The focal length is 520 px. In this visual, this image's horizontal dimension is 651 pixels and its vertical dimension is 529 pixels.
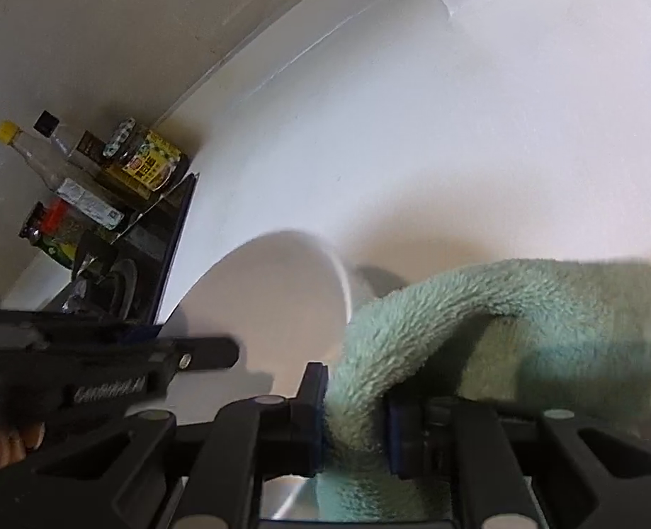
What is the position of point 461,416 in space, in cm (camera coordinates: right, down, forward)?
(2.4, 2.7, 9.0)

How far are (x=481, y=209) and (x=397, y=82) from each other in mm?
177

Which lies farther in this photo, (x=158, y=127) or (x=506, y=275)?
(x=158, y=127)

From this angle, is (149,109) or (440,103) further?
(149,109)

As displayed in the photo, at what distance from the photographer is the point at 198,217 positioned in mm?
541

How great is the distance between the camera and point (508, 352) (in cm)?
11.8

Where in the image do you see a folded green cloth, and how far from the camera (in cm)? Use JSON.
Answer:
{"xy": [548, 318], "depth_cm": 11.6}

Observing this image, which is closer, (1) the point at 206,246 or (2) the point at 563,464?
(2) the point at 563,464

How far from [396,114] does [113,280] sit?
0.384m

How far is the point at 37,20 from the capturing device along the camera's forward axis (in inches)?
22.08

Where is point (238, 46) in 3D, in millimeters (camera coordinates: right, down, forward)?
(-108, -262, 596)

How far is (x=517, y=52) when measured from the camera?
31.6cm

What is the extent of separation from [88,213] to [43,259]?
28.7 cm

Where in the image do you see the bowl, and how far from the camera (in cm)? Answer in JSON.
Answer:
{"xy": [279, 304], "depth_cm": 25.0}

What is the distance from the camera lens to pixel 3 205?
821 millimetres

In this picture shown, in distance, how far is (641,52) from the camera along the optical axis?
0.784ft

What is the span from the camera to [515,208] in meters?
0.254

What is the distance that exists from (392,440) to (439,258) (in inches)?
7.29

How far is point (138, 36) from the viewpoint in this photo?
58.6 cm
